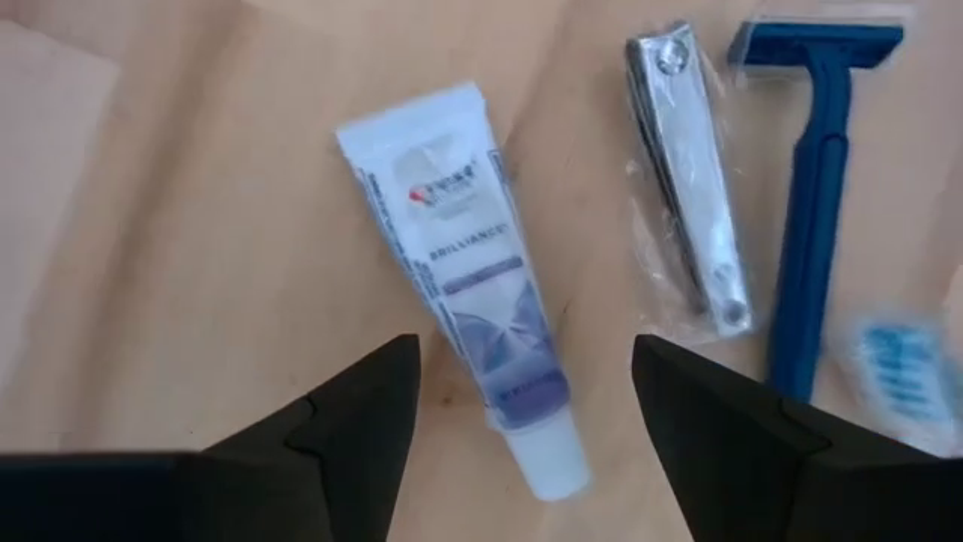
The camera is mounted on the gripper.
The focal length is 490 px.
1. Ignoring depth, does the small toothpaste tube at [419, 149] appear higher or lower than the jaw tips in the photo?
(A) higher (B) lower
(A)
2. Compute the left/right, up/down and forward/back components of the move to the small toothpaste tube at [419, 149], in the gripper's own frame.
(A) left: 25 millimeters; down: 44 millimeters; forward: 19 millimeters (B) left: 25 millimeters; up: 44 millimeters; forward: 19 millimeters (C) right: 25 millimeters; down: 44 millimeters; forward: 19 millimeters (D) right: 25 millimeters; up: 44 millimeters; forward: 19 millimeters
(B)
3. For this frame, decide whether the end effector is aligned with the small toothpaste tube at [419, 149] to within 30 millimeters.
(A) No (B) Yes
(A)
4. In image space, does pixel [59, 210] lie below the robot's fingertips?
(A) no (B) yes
(A)
